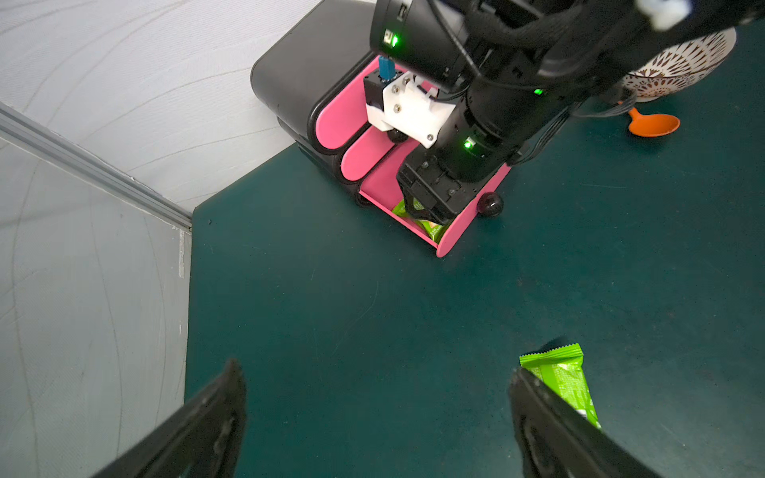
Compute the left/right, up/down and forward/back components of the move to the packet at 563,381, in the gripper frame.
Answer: Right by 16.2 centimeters / down by 12.7 centimeters / forward by 9.2 centimeters.
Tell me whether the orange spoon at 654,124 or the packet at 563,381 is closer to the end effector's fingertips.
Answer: The packet.
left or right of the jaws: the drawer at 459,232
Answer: Right.
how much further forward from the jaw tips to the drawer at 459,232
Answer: 24.5 centimeters.
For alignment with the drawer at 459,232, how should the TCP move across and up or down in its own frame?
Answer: Right by 10.3 centimeters / down by 6.6 centimeters.
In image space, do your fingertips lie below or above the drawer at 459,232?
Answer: Below.
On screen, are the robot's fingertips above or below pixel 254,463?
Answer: Above.
